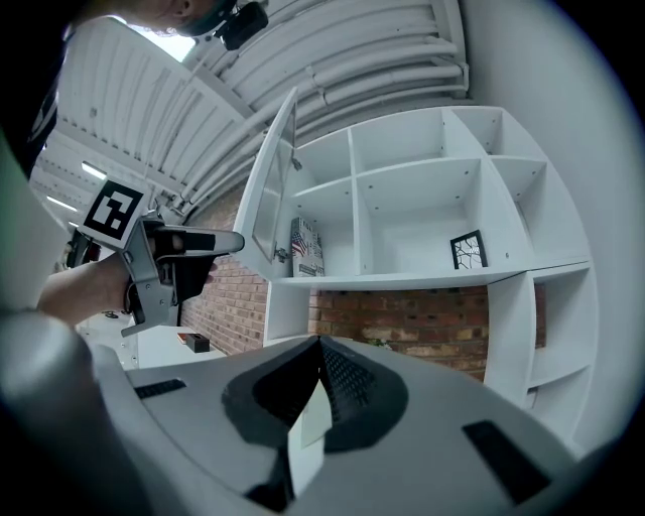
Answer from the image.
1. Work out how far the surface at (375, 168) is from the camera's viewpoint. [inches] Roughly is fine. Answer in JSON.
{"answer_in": 26}
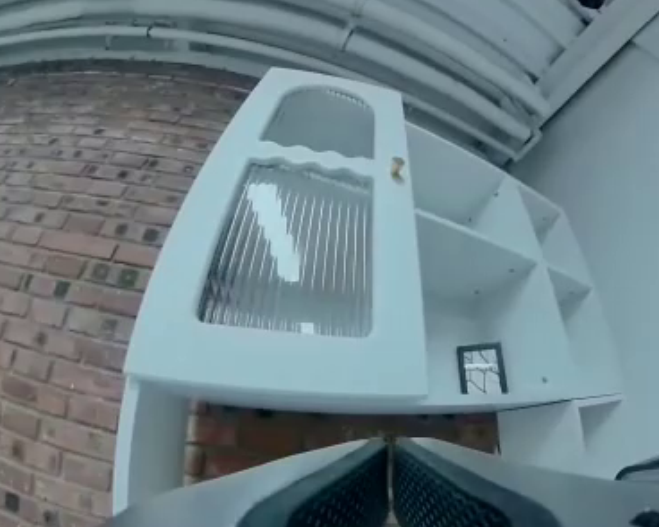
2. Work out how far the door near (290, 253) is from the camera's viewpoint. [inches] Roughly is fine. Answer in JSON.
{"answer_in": 13}
